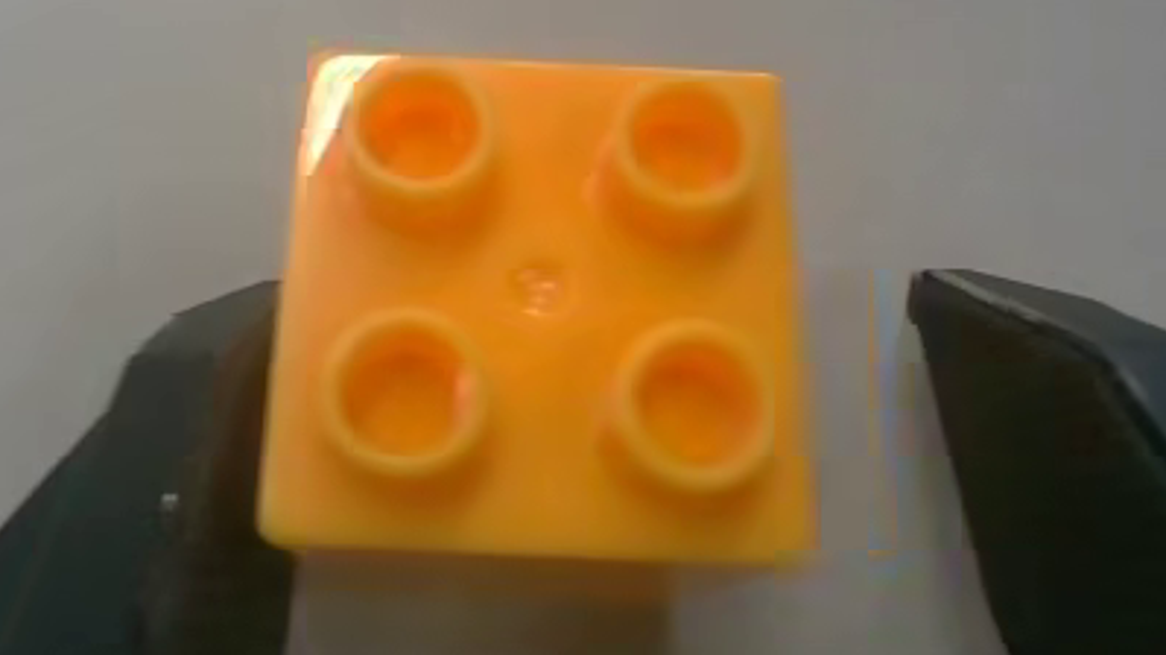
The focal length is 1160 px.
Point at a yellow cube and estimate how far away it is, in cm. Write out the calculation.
Location: (536, 352)
Opposite edges: (283, 299), (800, 320)
Span in the image = √((800 - 283)² + (320 - 299)²) = 517 px
Real span ≈ 3.3 cm
Depth = focal length · real span / span in the image = 1160 · 3.3 / 517 = 7.4 cm
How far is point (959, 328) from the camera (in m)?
0.090
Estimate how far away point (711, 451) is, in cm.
7.3
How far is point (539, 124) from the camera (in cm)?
8.0
